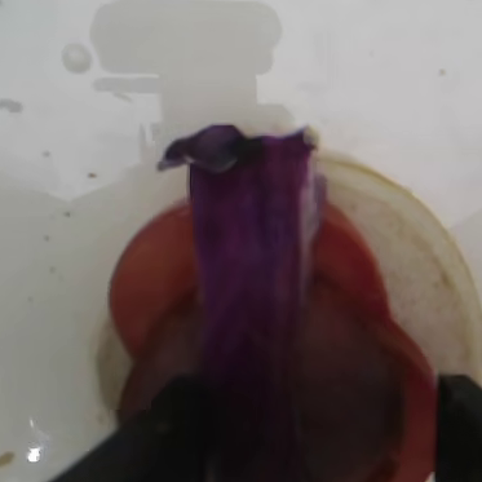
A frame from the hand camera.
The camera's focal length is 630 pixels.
1. Could you tell me the side and height adjustment to line the gripper up with the red tomato slice at pixel (150, 274) (mm)? Digits only. Use signs: + is right and down.
-34, -25
